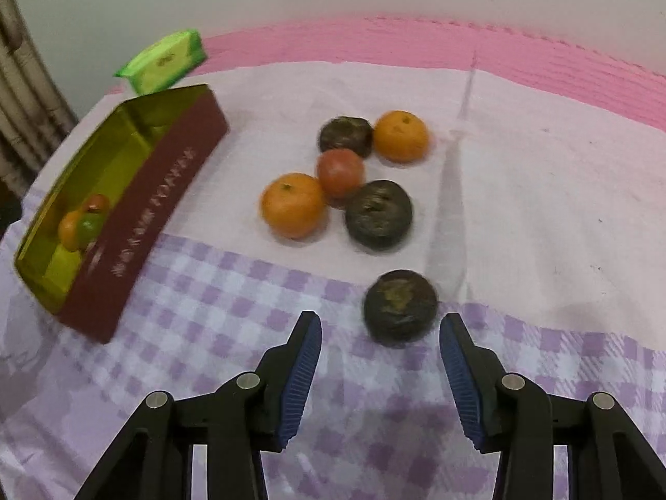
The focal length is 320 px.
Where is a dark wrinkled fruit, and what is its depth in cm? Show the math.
Pixel: (400, 305)
Endpoints: (362, 311), (438, 302)
Apparent size = √((438 - 362)² + (311 - 302)²) = 77 px
Actual size ≈ 3.6 cm
Depth = focal length · actual size / apparent size = 320 · 3.6 / 77 = 15.0 cm
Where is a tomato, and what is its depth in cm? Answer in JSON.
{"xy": [341, 171], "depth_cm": 18.9}
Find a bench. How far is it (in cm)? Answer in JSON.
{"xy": [609, 176], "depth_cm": 20.0}
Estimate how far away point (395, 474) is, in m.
0.117
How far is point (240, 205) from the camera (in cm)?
21.5
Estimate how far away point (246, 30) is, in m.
0.442
